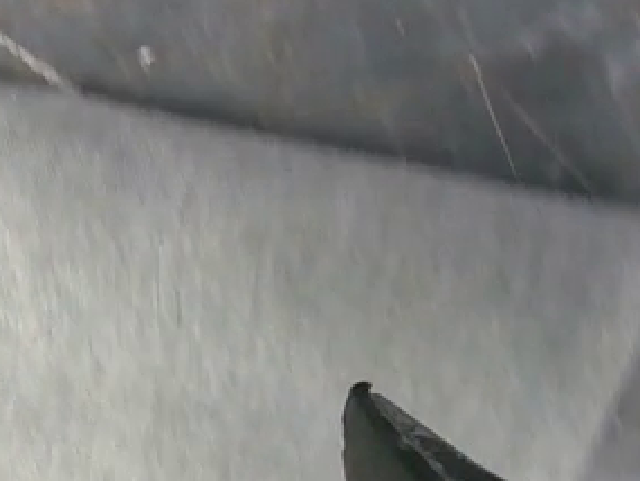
Of the spot at pixel (149, 354) and the spot at pixel (463, 468), which one is farther from the camera?
=> Probably the spot at pixel (149, 354).
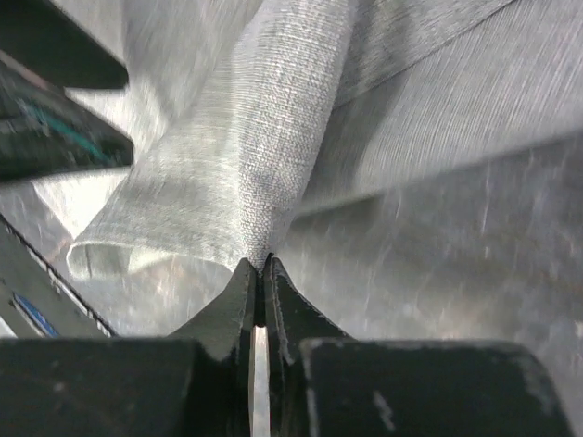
Of the spot at pixel (323, 285) and the spot at pixel (533, 197), which one is farther from the camera?
=> Probably the spot at pixel (323, 285).
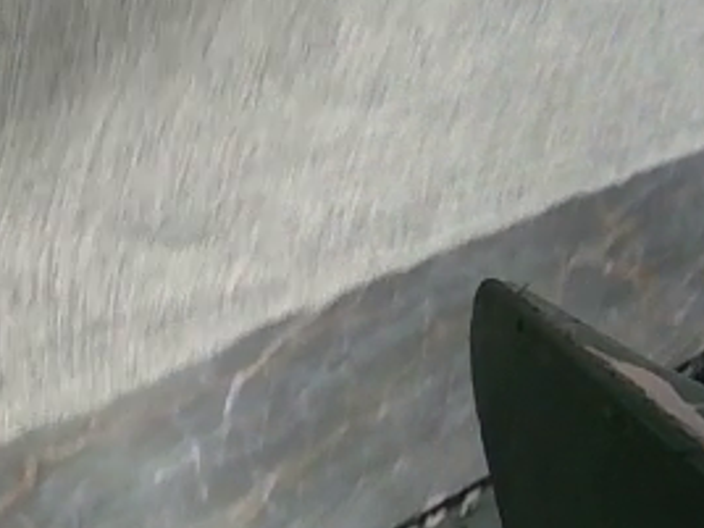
Of the spot at pixel (106, 340) and the spot at pixel (169, 53), which one is farther from the camera?
=> Probably the spot at pixel (106, 340).
